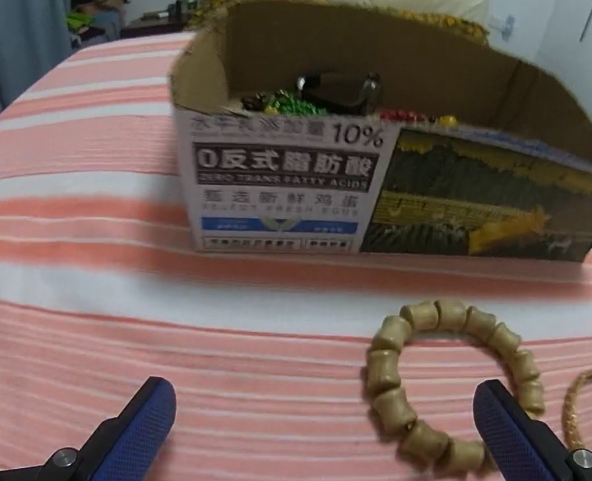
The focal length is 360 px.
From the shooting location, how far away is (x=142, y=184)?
0.702ft

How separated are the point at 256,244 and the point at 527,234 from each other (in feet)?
0.519

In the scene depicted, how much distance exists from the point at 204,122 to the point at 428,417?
0.493 ft

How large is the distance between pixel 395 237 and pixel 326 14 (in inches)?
8.14

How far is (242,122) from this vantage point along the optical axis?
0.428ft

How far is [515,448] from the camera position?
0.068 metres

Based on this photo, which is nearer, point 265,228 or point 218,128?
point 218,128

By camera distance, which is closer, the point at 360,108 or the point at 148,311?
the point at 148,311

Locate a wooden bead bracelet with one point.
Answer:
(386, 366)

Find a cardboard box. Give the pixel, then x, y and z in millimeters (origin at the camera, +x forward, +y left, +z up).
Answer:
(280, 198), at (159, 7, 19)

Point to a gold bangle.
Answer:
(572, 406)

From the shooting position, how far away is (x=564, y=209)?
0.166m

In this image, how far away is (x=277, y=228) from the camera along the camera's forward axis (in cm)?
17.3

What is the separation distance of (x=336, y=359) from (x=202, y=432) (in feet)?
0.210

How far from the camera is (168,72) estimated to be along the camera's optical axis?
35.6 centimetres

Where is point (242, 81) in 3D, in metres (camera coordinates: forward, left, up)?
(0.297, 0.049, 0.143)

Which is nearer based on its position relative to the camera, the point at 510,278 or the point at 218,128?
the point at 218,128

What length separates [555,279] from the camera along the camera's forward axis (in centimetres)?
19.3

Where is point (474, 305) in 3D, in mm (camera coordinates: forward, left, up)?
(172, -96, -33)

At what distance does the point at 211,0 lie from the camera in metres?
1.617
